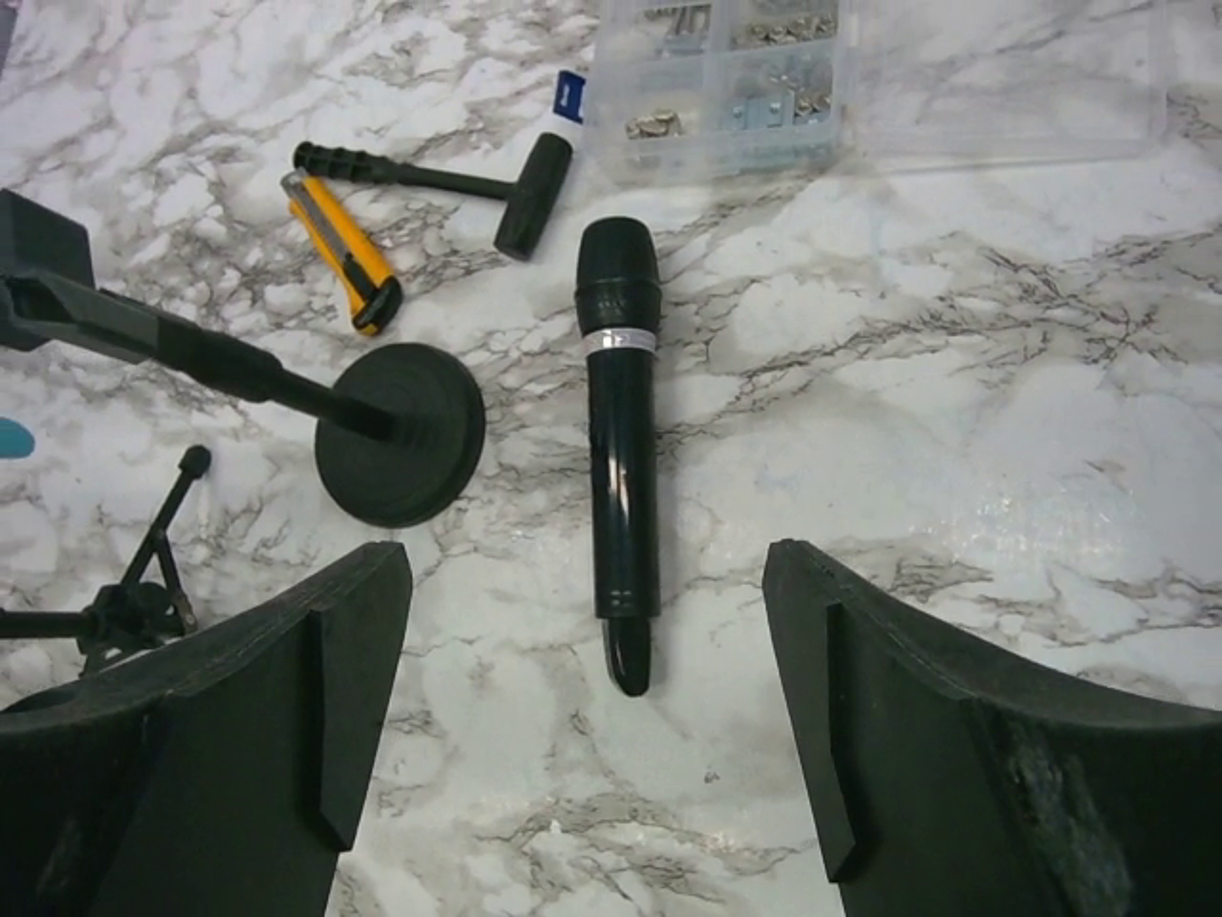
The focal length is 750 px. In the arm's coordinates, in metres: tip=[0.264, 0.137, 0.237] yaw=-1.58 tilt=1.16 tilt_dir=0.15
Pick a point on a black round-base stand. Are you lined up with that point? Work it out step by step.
Black round-base stand: at (392, 486)
Spot straight below the gripper: (766, 620)
Offset right in the picture ≈ -0.202 m
Offset up in the picture ≈ 0.078 m
Picture right, in the arm's axes = (cos(yaw), sin(yaw)) = (cos(-1.58), sin(-1.58)) = (-0.009, -1.000)
Picture up, in the arm's axes = (-sin(yaw), cos(yaw)) = (1.000, -0.009)
Move = offset right × picture right + offset up × picture up = -0.202 × (-0.009, -1.000) + 0.078 × (1.000, -0.009) = (0.080, 0.201) m
New position = tip + move = (0.264, 0.137) + (0.080, 0.201) = (0.344, 0.338) m
Length of the move = √(0.080² + 0.201²) = 0.216 m
Lined up (within 0.02 m)? 0.216 ≥ 0.02, so no
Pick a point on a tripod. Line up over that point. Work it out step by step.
Tripod: at (134, 616)
Spot straight below the gripper: (766, 620)
Offset right in the picture ≈ -0.333 m
Offset up in the picture ≈ 0.007 m
Picture right, in the arm's axes = (cos(yaw), sin(yaw)) = (cos(-1.58), sin(-1.58)) = (-0.009, -1.000)
Picture up, in the arm's axes = (-sin(yaw), cos(yaw)) = (1.000, -0.009)
Move = offset right × picture right + offset up × picture up = -0.333 × (-0.009, -1.000) + 0.007 × (1.000, -0.009) = (0.010, 0.333) m
New position = tip + move = (0.264, 0.137) + (0.010, 0.333) = (0.274, 0.470) m
Length of the move = √(0.010² + 0.333²) = 0.333 m
Lined up already (within 0.02 m)? 0.333 ≥ 0.02, so no
